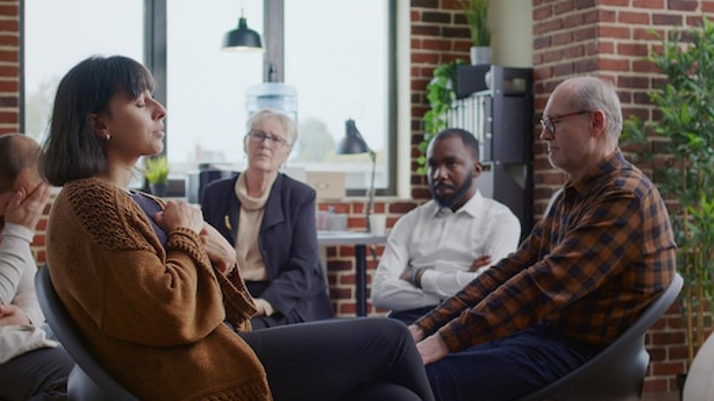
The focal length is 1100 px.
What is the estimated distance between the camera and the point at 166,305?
1.98 m

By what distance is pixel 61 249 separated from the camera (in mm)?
2040

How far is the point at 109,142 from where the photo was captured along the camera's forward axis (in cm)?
224

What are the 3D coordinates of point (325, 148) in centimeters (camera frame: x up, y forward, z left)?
(31, 660, 19)

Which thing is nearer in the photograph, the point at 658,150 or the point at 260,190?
the point at 260,190

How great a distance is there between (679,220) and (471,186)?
5.16 ft

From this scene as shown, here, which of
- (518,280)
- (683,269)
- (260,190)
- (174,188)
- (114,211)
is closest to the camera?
(114,211)

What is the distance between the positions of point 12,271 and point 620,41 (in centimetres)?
327

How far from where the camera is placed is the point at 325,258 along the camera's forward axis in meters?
6.17

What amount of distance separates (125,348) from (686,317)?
12.6ft

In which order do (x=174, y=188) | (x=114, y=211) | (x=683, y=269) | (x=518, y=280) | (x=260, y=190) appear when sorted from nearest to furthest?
(x=114, y=211), (x=518, y=280), (x=260, y=190), (x=683, y=269), (x=174, y=188)

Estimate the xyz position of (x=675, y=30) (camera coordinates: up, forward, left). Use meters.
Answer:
(0.81, 5.23, -1.51)

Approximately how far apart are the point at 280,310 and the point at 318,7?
329 centimetres

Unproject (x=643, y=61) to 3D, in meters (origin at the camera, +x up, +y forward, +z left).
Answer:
(0.66, 5.25, -1.36)

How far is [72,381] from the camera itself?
222cm

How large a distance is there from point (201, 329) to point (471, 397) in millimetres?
852

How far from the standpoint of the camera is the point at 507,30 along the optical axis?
20.3 ft

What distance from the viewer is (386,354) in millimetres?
2234

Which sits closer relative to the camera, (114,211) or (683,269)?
(114,211)

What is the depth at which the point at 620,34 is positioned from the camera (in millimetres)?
5215

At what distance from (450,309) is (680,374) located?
2.84 meters

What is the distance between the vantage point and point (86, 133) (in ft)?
7.21

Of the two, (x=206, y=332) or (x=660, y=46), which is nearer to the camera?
(x=206, y=332)
